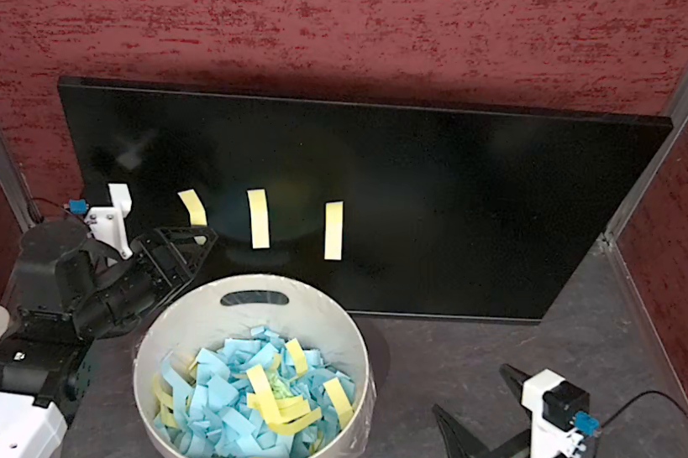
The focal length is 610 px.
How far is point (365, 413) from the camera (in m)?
0.672
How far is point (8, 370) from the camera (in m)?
0.516
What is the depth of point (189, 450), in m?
0.721
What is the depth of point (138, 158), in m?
0.706
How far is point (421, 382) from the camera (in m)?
1.010
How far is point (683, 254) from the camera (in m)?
1.056
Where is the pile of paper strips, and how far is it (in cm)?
(259, 400), 71.5 cm
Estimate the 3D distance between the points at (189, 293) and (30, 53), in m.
0.545
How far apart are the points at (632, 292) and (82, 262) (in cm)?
107.6
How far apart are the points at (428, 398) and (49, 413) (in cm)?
66.1
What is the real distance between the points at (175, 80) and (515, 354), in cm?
74.2
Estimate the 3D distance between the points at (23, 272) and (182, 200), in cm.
23.0
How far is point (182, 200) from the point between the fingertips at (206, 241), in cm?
5.4
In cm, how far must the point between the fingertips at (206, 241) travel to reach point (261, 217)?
7.0
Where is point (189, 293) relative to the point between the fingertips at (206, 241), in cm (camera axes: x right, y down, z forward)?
-2.5, 6.2, 3.0
